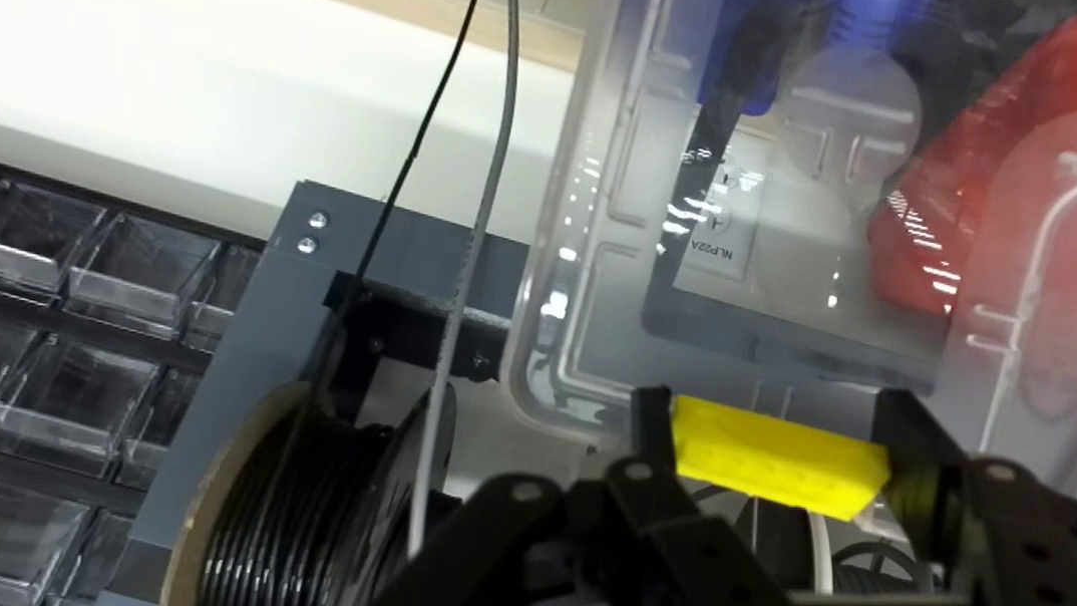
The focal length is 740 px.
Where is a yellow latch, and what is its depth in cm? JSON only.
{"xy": [780, 457], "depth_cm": 15.6}
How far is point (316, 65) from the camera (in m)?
0.533
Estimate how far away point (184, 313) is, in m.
0.420
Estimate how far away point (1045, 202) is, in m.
0.177
